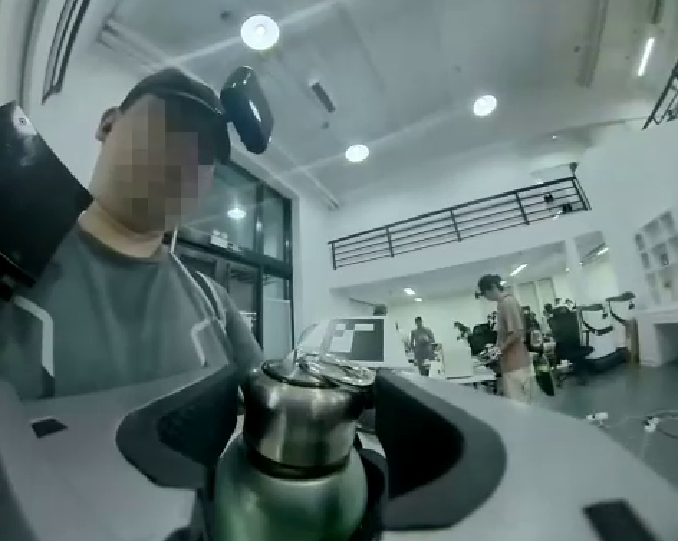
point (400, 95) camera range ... 4.21 meters
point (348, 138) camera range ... 5.20 meters
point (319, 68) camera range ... 3.42 meters
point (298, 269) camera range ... 5.74 meters
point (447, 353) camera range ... 2.11 meters
